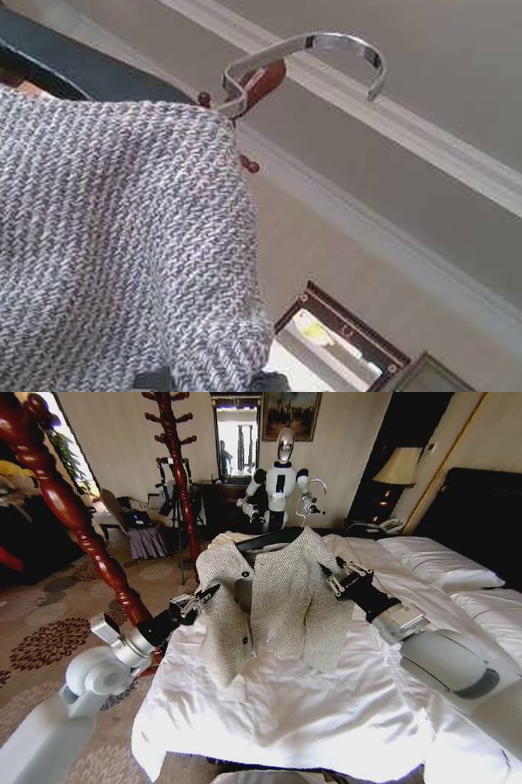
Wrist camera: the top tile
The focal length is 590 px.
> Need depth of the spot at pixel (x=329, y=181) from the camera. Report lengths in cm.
around 403.7 cm
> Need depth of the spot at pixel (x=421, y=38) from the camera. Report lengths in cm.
around 255.9 cm
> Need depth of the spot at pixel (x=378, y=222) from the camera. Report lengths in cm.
around 391.8 cm
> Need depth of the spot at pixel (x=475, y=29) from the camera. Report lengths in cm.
around 231.5 cm
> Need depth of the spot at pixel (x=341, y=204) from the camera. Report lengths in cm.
around 403.6 cm
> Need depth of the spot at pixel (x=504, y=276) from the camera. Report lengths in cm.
around 330.7 cm
